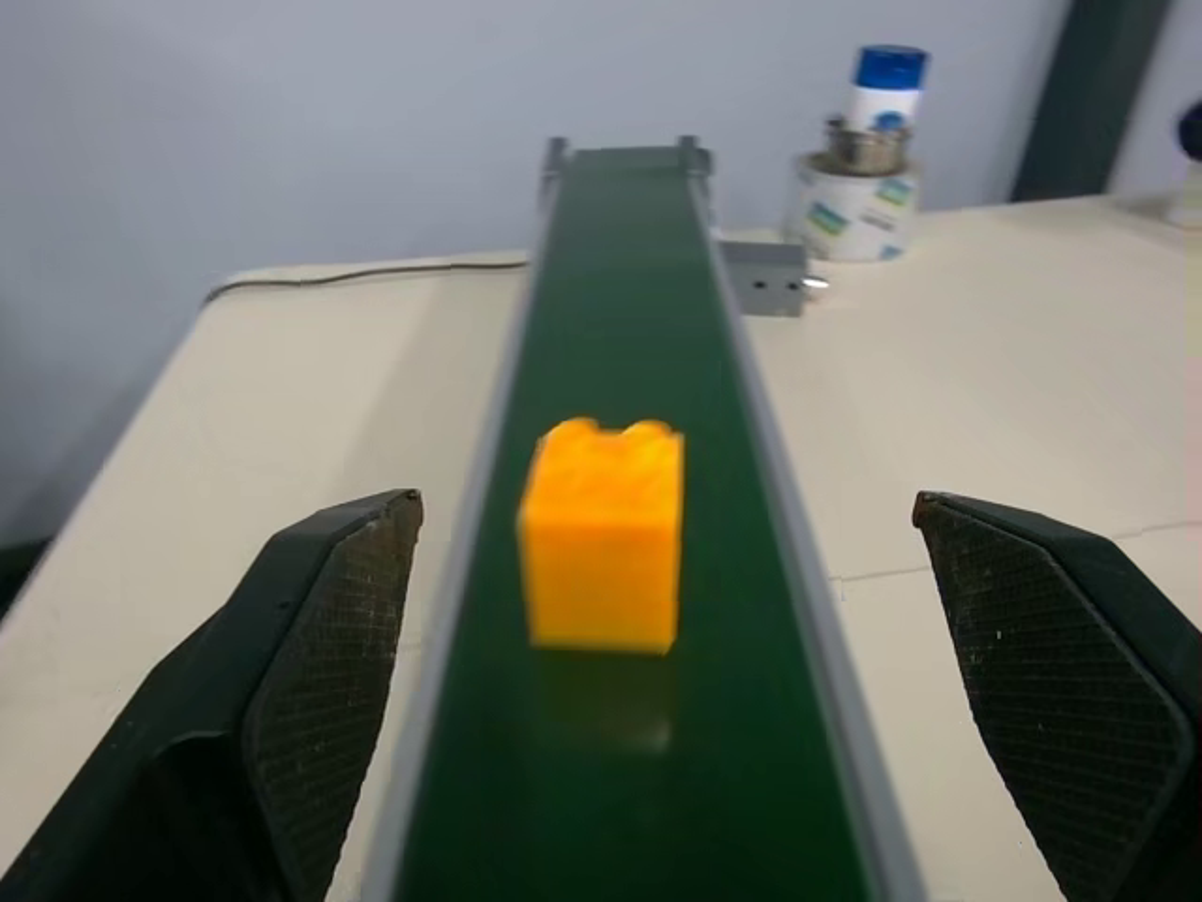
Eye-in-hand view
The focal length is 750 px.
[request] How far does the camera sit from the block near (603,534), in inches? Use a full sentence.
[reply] Measured from the camera, the block near (603,534) is 5.8 inches away.
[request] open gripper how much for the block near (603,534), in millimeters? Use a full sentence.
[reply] From the image, the width of the block near (603,534) is estimated at 32 millimeters.
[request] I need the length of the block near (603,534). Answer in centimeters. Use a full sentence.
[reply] From one end to the other, the block near (603,534) is roughly 4.9 centimeters.
